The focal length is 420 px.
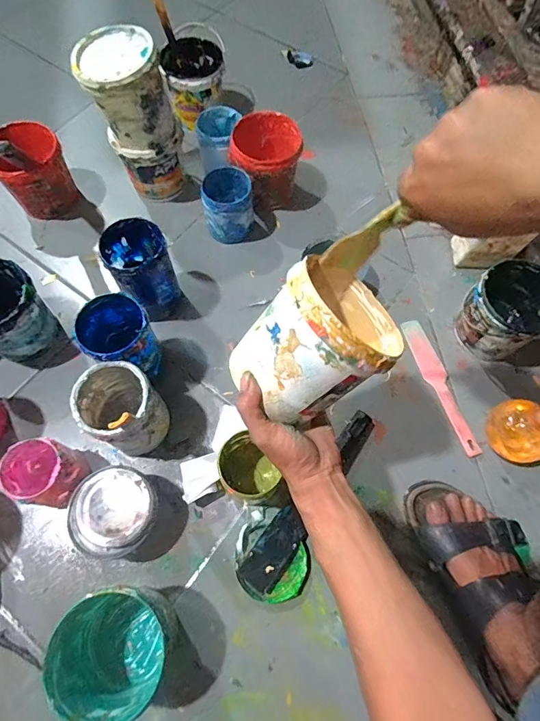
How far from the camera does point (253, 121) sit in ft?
2.521

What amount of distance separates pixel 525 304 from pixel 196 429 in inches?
22.58

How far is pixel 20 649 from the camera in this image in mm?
537

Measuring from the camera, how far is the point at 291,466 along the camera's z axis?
38.6 centimetres

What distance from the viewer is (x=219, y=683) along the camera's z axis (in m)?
0.531

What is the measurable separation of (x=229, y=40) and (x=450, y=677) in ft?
4.059

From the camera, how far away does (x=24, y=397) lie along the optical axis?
669mm

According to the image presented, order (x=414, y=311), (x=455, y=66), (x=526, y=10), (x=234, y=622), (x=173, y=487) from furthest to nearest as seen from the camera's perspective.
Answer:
1. (x=455, y=66)
2. (x=526, y=10)
3. (x=414, y=311)
4. (x=173, y=487)
5. (x=234, y=622)

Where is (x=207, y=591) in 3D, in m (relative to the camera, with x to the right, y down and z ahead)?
(-0.085, 0.314, 0.567)

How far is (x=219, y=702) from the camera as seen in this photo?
1.715 ft

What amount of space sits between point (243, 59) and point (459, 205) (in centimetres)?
97.6

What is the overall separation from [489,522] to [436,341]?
0.298m

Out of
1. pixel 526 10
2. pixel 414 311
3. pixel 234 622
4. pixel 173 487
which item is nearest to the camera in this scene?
pixel 234 622

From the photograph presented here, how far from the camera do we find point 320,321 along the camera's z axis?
1.079ft

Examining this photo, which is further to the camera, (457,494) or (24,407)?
(24,407)

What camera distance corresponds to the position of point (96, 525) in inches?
20.42

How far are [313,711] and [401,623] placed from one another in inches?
11.61

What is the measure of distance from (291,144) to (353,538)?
0.684 meters

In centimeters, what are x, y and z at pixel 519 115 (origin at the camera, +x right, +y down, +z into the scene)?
(13.8, -13.5, 23.1)

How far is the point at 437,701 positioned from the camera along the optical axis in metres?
0.298

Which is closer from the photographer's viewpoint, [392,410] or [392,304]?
[392,410]

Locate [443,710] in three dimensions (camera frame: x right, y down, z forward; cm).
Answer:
(12.3, 24.7, 29.5)
